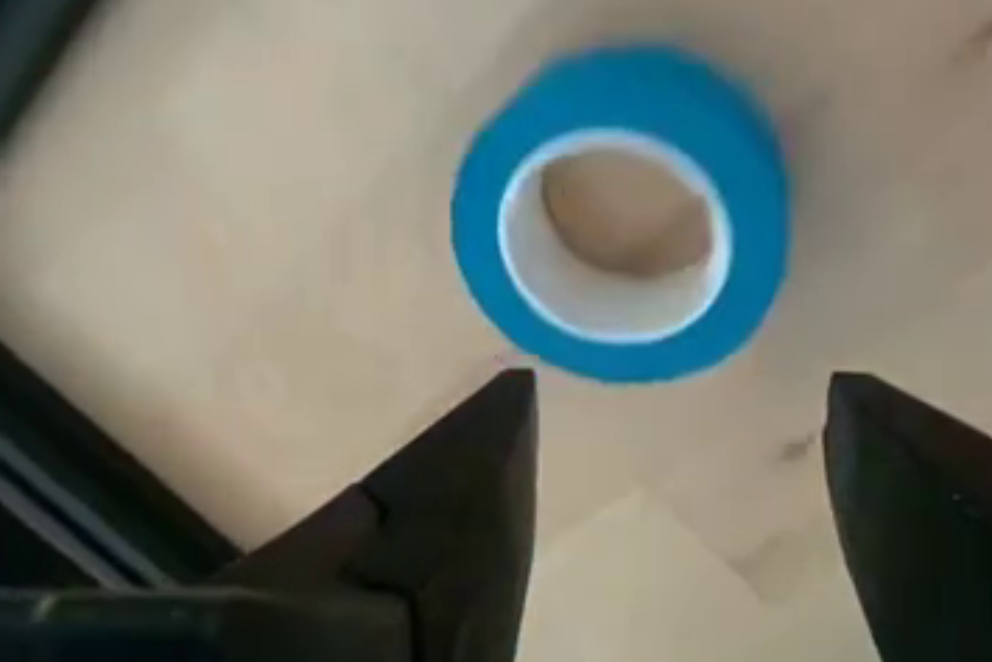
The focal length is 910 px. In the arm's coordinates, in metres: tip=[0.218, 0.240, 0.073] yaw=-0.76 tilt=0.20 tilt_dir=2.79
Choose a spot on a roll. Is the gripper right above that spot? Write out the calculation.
Roll: pixel (621, 210)
Spot straight below the gripper: (705, 225)
Error right in the picture ≈ -0.019 m
Error up in the picture ≈ -0.009 m
Picture right, in the arm's axes = (cos(yaw), sin(yaw)) = (cos(-0.76), sin(-0.76)) = (0.725, -0.689)
Picture up, in the arm's axes = (-sin(yaw), cos(yaw)) = (0.689, 0.725)
Move = error right × picture right + error up × picture up = -0.019 × (0.725, -0.689) + (-0.009) × (0.689, 0.725) = (-0.020, 0.007) m
Target = tip + move = (0.218, 0.240) + (-0.020, 0.007) = (0.198, 0.247) m
Distance to move = √((-0.020)² + 0.007²) = 0.021 m
Lined up (within 0.02 m)? 0.021 ≥ 0.02, so no
